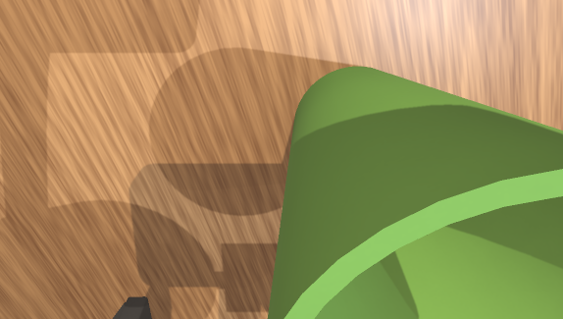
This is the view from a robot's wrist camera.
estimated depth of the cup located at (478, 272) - 9.0 cm.
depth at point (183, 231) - 15.9 cm.
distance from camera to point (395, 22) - 12.2 cm.
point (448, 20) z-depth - 12.3 cm.
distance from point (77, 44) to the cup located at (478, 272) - 14.4 cm.
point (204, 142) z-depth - 14.1 cm.
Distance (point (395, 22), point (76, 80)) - 11.8 cm.
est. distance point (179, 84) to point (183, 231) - 6.7 cm.
